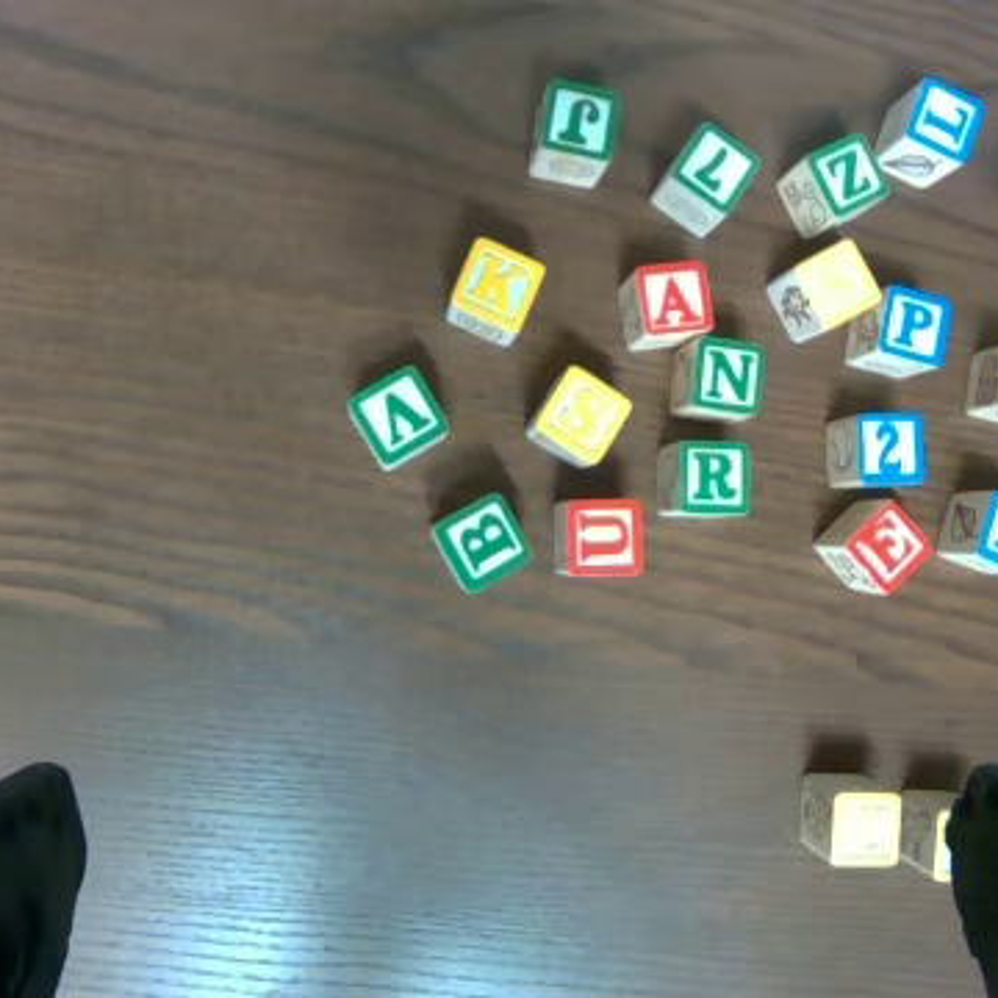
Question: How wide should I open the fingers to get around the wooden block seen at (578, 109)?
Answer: roughly 3.3 centimeters

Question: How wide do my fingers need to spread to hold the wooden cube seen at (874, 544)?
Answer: roughly 3.8 centimeters

